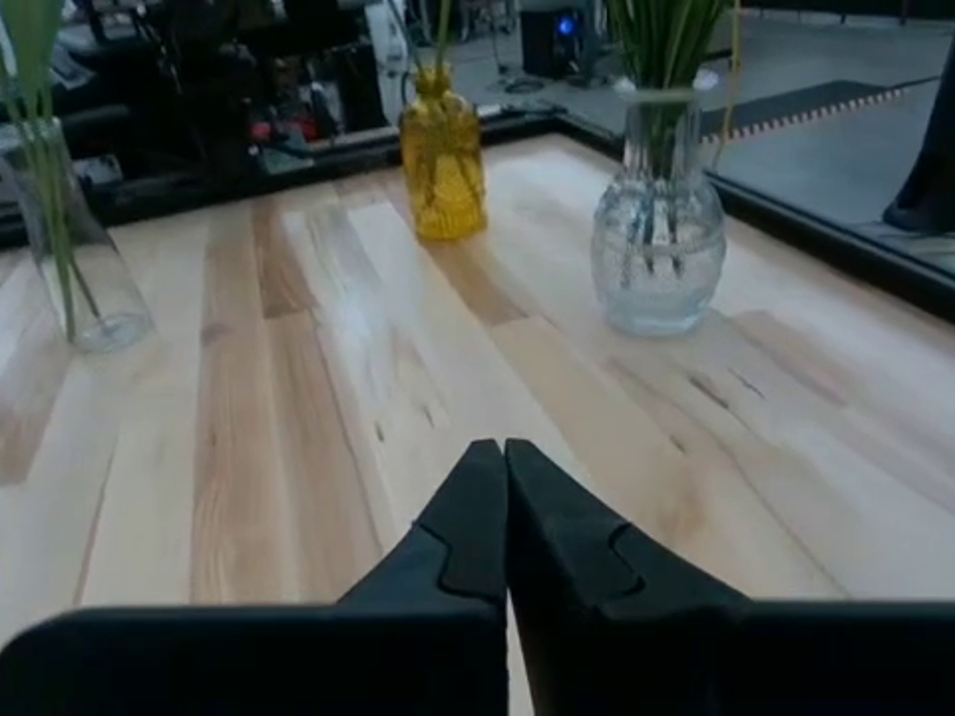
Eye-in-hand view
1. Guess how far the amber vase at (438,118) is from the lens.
~19.5 in
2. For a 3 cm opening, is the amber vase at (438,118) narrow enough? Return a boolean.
false
